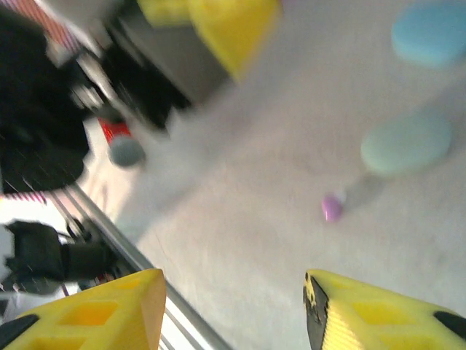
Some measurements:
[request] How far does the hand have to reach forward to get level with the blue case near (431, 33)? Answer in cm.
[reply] Approximately 17.2 cm
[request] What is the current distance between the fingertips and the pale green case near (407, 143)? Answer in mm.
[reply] Approximately 184 mm
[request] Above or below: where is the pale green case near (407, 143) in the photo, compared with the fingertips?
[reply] Above
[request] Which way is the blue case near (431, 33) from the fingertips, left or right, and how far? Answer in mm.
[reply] Right 150 mm
